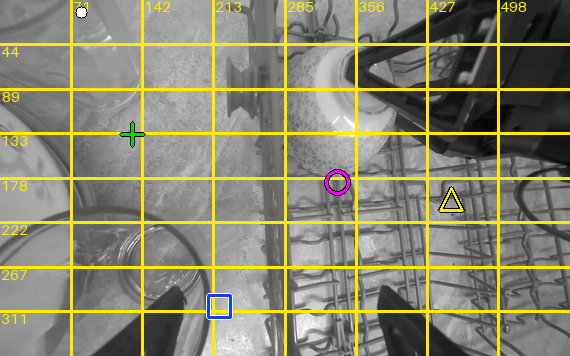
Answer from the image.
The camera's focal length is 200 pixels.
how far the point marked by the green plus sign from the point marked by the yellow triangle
The vector from the point marked by the green plus sign to the point marked by the yellow triangle has a length of 34.7 centimetres.

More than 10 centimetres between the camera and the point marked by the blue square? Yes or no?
yes

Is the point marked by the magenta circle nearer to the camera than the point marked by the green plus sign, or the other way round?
Between the point marked by the green plus sign and the point marked by the magenta circle, the lens is nearest to the point marked by the green plus sign.

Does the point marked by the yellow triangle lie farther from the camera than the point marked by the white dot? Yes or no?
yes

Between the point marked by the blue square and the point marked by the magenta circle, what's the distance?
The point marked by the magenta circle lies at a distance from the point marked by the blue square of about 15.1 centimetres.

